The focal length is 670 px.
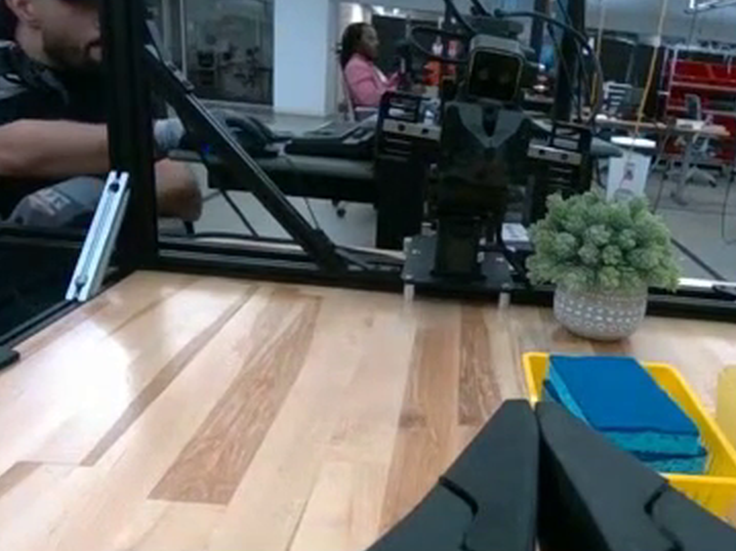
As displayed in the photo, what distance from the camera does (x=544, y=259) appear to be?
0.654 m

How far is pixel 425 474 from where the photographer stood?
42.5cm

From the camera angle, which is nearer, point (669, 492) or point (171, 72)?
point (669, 492)

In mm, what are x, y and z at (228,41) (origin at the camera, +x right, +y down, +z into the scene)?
(-911, -1568, 4774)

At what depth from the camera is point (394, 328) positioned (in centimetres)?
66.6

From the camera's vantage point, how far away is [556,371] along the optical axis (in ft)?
1.393

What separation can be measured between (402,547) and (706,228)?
17.799ft

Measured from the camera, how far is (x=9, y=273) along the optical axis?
833 millimetres

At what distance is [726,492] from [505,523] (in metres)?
0.324

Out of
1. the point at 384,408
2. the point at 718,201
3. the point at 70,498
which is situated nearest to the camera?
the point at 70,498

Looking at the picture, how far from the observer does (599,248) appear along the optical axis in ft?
1.992

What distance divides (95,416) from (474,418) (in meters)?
0.267

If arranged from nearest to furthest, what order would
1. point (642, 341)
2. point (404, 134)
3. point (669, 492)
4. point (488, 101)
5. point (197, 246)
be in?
point (669, 492), point (488, 101), point (642, 341), point (197, 246), point (404, 134)

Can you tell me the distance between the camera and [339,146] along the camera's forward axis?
4.263ft

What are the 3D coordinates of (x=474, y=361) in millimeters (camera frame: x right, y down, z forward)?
(98, 78, 597)

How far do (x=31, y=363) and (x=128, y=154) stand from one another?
28.9 cm

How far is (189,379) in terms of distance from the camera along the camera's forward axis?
54.3 cm

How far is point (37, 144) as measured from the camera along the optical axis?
2.864ft

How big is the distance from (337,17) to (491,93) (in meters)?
4.414

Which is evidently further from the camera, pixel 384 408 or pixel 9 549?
pixel 384 408

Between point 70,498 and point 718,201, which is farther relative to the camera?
point 718,201

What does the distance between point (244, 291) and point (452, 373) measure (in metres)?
0.276

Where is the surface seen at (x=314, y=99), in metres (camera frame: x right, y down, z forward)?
(-0.346, -1.216, 4.807)
